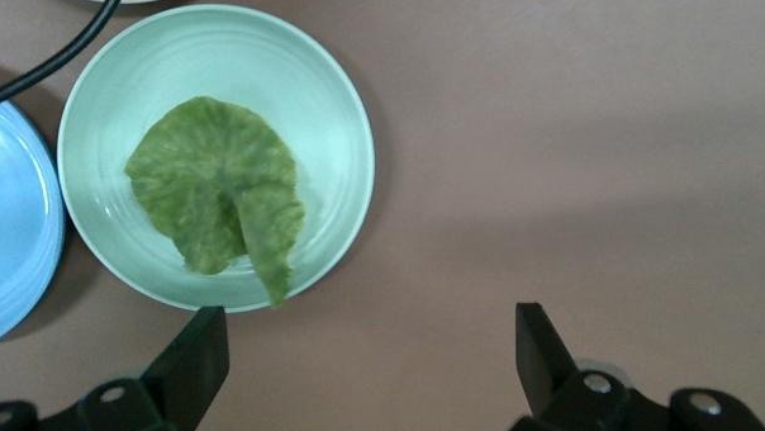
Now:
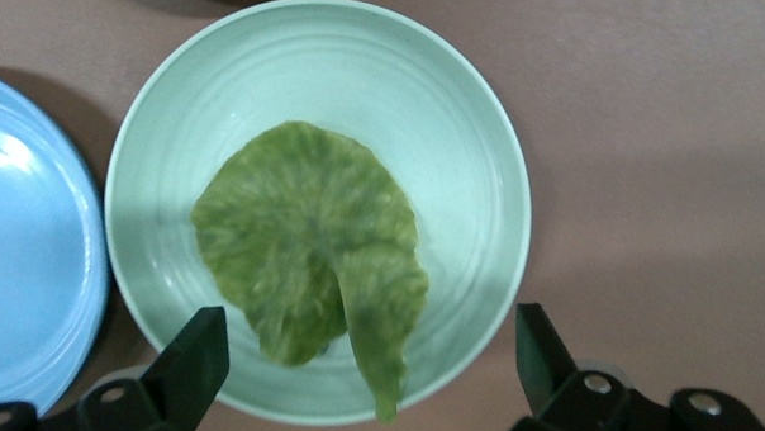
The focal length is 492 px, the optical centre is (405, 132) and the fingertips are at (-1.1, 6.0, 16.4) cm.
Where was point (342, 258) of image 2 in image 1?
[241, 195]
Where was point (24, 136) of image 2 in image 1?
out of view
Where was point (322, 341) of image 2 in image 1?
[231, 256]
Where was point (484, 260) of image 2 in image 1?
[346, 193]
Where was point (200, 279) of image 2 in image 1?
[137, 217]
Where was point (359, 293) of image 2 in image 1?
[252, 219]
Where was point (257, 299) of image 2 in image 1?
[182, 230]
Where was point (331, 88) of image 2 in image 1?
[229, 70]
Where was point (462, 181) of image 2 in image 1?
[330, 138]
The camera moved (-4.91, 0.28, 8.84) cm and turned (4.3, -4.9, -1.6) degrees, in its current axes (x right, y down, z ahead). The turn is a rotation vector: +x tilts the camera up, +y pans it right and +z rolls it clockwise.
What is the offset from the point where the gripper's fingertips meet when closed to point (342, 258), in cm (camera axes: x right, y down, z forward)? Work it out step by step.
Match in image 1: (241, 195)
Lens distortion: small
Corrected for the turn = (241, 195) rotated by (-4.3, 4.9, 1.6) degrees = (283, 227)
Shift in x = 283 - 342 = -59 px
Pixels from centre = 283 - 405 = -122 px
Depth = (focal length × move right - pixels from centre × move ahead) / shift = (492 × (-4.91) - (-122) × 8.84) / (-59) = (-2415.72 - (-1078.48)) / (-59) = -1337.24 / (-59) = 22.7 cm
Right of the camera = (x - centre x) × depth / focal length = (342 - 405) × 22.7 / 492 = -2.9 cm
Down from the camera = (y - centre y) × depth / focal length = (258 - 132) × 22.7 / 492 = 5.8 cm
From the fingertips = (right, down, depth) - fingertips = (-2.9, 5.8, 22.7) - (-1.1, 6.0, 16.4) = (-1.8, -0.2, 6.3) cm
Between the fingers? no
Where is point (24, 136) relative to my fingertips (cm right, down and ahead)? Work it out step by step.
Match in image 1: out of view, so can't triangulate
Depth ≈ 23.1 cm
Right of the camera ≈ -18.1 cm
Down from the camera ≈ 0.2 cm
From the fingertips = (right, down, depth) - fingertips = (-18.1, 0.2, 23.1) - (-1.1, 6.0, 16.4) = (-17.0, -5.8, 6.7) cm
Between the fingers? no
